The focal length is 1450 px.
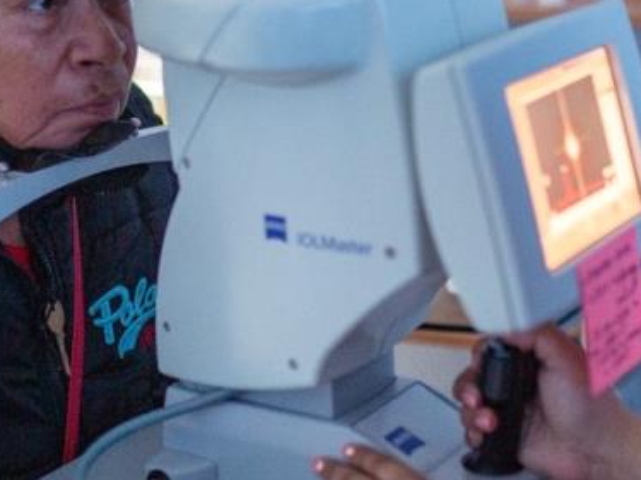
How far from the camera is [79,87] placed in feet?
3.97

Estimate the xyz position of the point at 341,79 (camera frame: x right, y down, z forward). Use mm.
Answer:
(12, -97, 873)

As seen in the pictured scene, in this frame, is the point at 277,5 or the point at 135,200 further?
the point at 135,200

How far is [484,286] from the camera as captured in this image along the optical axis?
84 cm

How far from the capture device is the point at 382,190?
872 millimetres

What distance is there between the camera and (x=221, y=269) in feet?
3.21

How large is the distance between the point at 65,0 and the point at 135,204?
22 cm

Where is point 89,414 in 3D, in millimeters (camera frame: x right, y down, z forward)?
(-202, 153, 1276)

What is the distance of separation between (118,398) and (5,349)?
132 mm

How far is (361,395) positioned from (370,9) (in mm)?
300

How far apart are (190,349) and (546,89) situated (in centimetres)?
32

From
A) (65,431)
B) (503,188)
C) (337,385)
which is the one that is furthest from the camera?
(65,431)

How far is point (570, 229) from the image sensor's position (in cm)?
88

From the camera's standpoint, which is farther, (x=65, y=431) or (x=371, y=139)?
(x=65, y=431)

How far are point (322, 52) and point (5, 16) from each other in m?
0.43

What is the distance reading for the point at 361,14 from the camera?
2.79ft

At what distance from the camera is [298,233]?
925 mm

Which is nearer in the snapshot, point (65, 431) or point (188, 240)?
point (188, 240)

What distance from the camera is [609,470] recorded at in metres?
0.99

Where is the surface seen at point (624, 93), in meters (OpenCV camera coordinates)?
(0.20, -0.10, 0.94)

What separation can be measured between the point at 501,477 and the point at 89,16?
0.53 metres

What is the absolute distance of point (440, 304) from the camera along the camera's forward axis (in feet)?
6.46

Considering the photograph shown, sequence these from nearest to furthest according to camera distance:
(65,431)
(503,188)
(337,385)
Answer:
1. (503,188)
2. (337,385)
3. (65,431)
